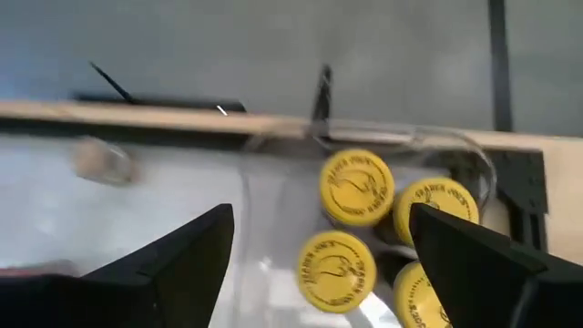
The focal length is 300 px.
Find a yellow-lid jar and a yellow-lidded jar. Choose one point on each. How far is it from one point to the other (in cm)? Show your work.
Yellow-lid jar: pixel (435, 191), depth ~ 18.8 cm
Yellow-lidded jar: pixel (337, 267), depth ~ 18.8 cm
Difference in the image plane ~ 7.9 cm
Depth difference = 18.8 - 18.8 = 0.0 cm
Distance = sqrt(difference in the image plane**2 + depth difference**2) = sqrt(7.9**2 + 0.0**2) = 7.9 cm
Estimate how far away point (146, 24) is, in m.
1.12
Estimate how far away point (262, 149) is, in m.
0.33
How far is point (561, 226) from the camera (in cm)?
28.5
